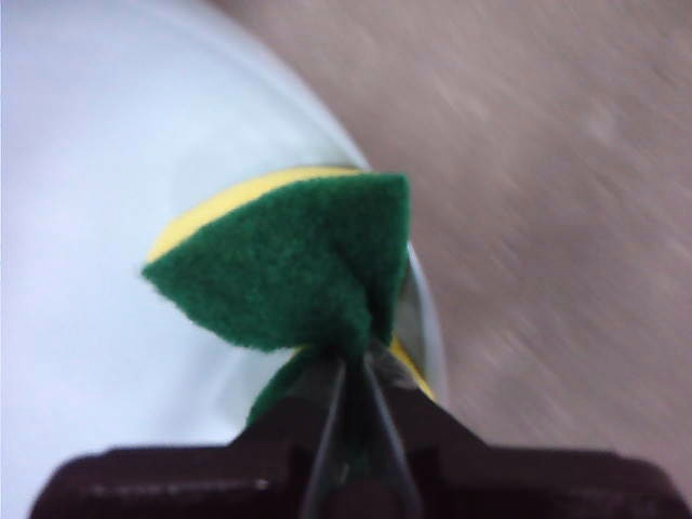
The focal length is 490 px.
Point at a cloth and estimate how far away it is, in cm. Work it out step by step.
Location: (287, 271)
Edges: (194, 321), (408, 244)
Size in the image = √((408 − 194)² + (321 − 244)²) = 227 px
Actual size ≈ 6.1 cm
Depth = focal length × actual size ÷ size in the image = 490 × 6.1 ÷ 227 = 13.2 cm
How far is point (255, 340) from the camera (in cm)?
12.9
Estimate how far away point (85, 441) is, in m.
0.229
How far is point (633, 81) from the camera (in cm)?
29.7
